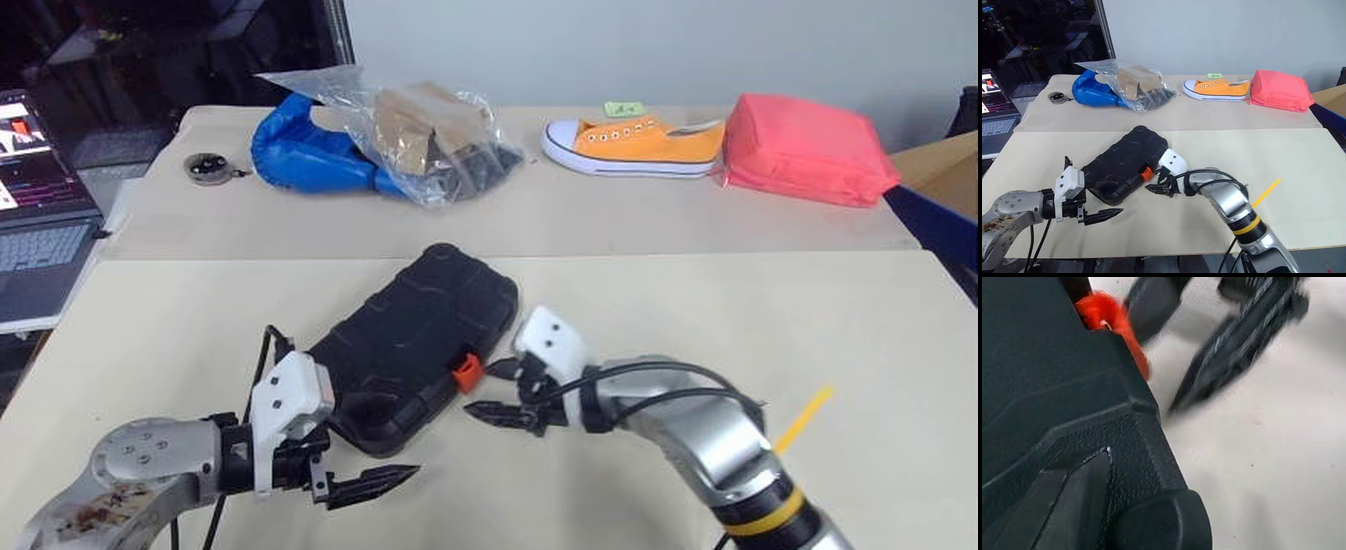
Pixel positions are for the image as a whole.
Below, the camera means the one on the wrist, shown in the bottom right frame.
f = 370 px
(1) Find the distance between the case at (1009, 393) and the camera. Report lengths in mm.
Solution: 123 mm
(2) From the viewpoint of this shot, is the spot at pixel (1006, 514) under 54 mm away? Yes or no?
Solution: no
(3) Would you say the spot at pixel (1104, 355) lies more than 200 mm from where the camera is? Yes or no?
Solution: no
(4) Ranking the spot at pixel (1312, 399) and the spot at pixel (1194, 528) by distance from the camera, which comes out farther?
Solution: the spot at pixel (1312, 399)
(5) distance camera the spot at pixel (1114, 375)
Report lengths in mm.
Solution: 131 mm
(6) Let me know the depth of the spot at pixel (994, 281). Report lengths in mm.
Solution: 155 mm
